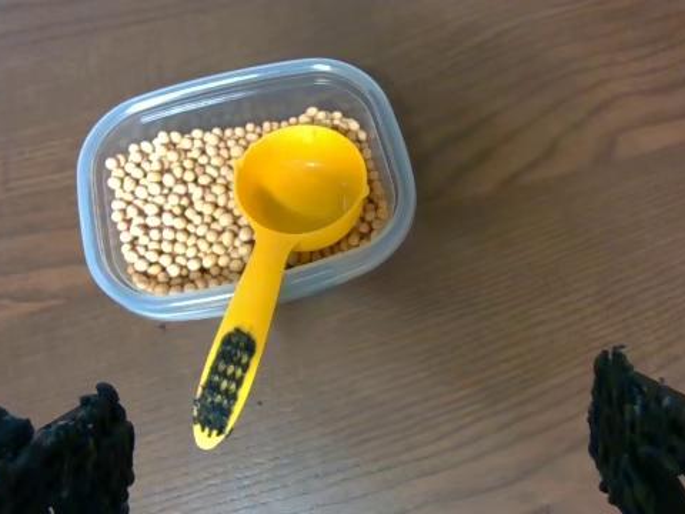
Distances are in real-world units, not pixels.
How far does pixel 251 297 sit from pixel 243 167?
2.75 inches

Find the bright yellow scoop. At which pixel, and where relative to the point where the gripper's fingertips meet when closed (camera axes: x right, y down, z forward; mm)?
(298, 180), offset (-23, -75, 150)

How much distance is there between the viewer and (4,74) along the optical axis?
0.326 meters

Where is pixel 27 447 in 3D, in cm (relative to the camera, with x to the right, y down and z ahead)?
(-4.9, 3.0, 7.2)

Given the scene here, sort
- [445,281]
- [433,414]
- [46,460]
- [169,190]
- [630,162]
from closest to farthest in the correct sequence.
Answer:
[46,460]
[169,190]
[433,414]
[445,281]
[630,162]

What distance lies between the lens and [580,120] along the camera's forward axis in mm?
313

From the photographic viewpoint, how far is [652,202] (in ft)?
0.973

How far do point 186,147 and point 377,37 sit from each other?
168mm

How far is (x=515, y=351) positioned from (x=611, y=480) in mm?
202

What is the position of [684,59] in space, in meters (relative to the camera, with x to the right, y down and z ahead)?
(0.244, -0.141, 0.326)

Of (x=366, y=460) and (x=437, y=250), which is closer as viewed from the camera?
(x=366, y=460)

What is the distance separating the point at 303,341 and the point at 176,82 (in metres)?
0.202

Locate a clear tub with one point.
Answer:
(106, 271)

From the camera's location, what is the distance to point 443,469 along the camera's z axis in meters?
0.256

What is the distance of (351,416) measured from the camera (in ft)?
0.867

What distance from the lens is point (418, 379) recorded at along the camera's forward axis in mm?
269

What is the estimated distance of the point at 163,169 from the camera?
24.4 centimetres

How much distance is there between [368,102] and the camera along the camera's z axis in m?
0.238

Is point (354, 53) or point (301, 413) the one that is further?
point (354, 53)
